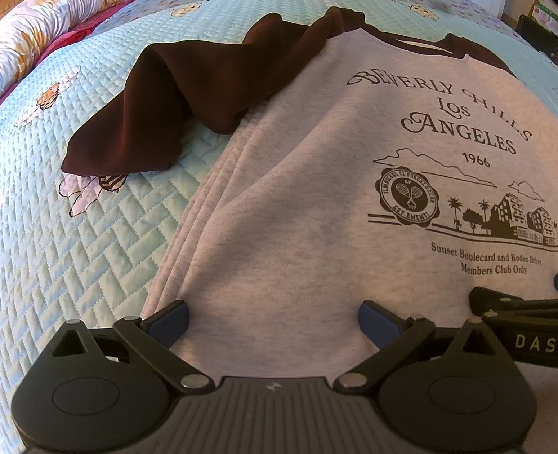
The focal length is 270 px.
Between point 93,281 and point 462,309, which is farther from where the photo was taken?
point 93,281

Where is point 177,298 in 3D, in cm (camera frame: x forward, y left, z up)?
(13.9, 5.7, -3.9)

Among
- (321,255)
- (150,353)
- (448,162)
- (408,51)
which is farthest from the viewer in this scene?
(408,51)

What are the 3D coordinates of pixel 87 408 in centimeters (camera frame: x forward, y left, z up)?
(3.7, 4.2, -4.0)

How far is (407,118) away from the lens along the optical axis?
19.9cm

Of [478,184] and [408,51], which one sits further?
[408,51]

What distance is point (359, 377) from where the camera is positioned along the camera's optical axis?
0.199ft

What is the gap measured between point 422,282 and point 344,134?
0.354ft

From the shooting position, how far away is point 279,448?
0.04 meters

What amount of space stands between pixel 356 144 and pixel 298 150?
0.04 metres

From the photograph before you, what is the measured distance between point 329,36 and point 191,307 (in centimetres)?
27.8

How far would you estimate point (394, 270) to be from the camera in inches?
5.69

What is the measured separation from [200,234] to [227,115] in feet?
0.29

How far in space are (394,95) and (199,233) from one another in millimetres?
206

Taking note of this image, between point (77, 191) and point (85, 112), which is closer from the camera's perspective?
point (77, 191)

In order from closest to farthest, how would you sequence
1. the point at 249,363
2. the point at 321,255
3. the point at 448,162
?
the point at 249,363 < the point at 321,255 < the point at 448,162

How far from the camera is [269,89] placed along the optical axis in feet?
0.59

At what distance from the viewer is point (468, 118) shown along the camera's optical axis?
0.20 meters

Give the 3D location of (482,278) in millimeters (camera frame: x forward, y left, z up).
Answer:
(138, -136, -33)

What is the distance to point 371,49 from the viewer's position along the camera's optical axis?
25.8 centimetres

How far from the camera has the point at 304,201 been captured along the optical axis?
15.5 centimetres

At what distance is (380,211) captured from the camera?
15.9 cm

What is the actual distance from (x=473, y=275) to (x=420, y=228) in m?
0.05
